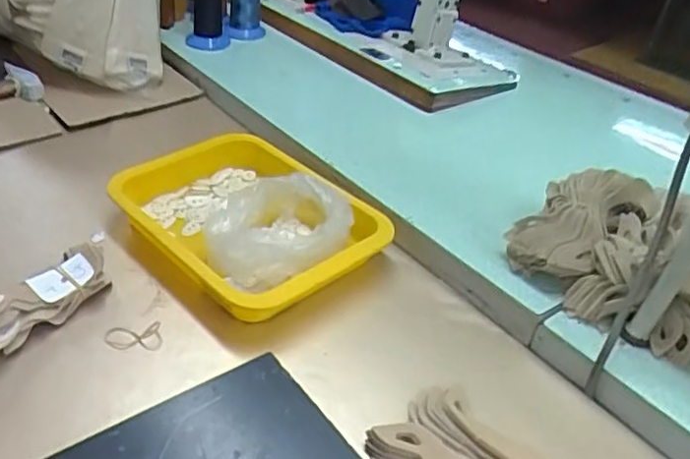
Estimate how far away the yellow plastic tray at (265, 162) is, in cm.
65.5
